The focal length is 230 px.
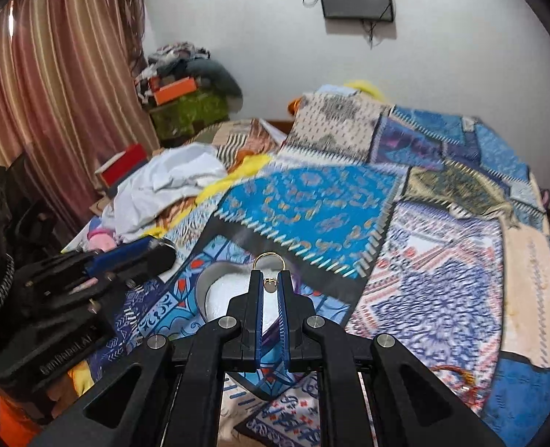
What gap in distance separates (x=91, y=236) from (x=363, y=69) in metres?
1.531

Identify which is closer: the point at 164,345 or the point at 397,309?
the point at 164,345

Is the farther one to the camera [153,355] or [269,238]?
[269,238]

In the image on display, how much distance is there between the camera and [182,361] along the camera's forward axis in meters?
0.060

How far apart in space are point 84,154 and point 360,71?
1.903 meters

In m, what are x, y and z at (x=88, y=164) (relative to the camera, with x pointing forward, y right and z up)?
(1.165, -1.322, 0.423)

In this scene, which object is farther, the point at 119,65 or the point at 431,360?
the point at 119,65

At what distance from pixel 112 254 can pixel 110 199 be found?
1.099m

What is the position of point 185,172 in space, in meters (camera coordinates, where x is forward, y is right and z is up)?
(0.750, -0.318, 0.183)

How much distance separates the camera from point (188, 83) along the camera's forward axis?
3.834 feet

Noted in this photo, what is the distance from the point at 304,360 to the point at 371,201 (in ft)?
0.907

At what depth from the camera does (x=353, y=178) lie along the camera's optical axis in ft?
1.190

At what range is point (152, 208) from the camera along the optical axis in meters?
0.605

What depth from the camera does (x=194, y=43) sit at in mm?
1284

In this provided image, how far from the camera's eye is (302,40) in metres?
1.054

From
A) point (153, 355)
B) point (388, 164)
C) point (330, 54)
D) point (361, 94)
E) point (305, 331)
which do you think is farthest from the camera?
point (330, 54)

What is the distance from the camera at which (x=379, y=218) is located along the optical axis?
26.7 centimetres

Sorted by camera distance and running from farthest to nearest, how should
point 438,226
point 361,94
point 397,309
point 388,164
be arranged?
point 361,94
point 388,164
point 438,226
point 397,309

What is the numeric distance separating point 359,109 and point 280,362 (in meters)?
0.588

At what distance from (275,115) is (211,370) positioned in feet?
5.609

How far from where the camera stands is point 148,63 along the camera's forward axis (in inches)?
54.88

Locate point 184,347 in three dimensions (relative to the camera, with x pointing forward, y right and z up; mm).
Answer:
(65, -31, -43)

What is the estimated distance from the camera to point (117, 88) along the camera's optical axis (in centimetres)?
115.3
